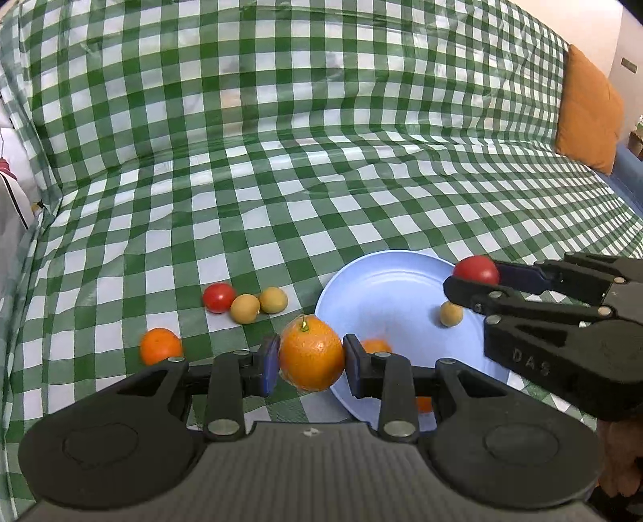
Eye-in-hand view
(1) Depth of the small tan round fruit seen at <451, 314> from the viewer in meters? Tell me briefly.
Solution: Depth: 0.277 m.
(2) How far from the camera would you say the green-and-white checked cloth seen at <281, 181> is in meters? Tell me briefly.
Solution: 0.427 m.
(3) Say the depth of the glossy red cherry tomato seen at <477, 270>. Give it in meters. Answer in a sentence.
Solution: That's 0.175 m.
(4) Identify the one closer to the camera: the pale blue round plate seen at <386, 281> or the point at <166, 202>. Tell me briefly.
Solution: Going with the pale blue round plate seen at <386, 281>.
